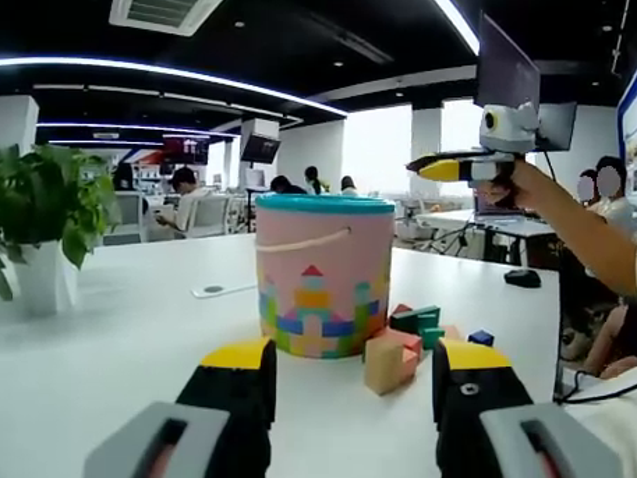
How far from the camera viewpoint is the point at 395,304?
54.6 cm

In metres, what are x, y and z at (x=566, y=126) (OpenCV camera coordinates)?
(1.399, -0.617, 1.121)

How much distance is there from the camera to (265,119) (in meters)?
6.092

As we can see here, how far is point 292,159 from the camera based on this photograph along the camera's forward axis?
21.546 ft

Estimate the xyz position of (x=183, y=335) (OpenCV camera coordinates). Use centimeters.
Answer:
(-20.7, 14.8, 39.5)

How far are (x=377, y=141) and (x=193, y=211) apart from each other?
4.004 metres

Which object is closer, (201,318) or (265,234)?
(265,234)

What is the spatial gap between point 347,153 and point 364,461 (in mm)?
5922

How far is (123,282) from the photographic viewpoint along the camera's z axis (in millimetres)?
565

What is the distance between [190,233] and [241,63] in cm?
289.9

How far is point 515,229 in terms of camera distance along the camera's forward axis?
0.813 metres

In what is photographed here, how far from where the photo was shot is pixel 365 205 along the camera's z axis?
33.4 centimetres

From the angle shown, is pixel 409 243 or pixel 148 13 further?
pixel 409 243

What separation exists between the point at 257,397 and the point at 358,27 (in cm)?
376.1

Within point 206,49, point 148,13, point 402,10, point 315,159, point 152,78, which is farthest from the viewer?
point 315,159

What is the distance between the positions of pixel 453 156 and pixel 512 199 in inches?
4.30

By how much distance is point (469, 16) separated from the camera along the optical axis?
6.859ft

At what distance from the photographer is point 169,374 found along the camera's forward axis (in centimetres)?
29.5

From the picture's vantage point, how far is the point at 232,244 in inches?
40.17

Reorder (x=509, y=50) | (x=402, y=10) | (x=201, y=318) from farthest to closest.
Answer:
(x=402, y=10) > (x=509, y=50) > (x=201, y=318)

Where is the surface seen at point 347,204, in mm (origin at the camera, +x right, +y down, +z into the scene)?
(33, -39, 329)

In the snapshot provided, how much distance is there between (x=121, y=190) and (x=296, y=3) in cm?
257.9

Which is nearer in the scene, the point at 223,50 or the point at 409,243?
the point at 223,50
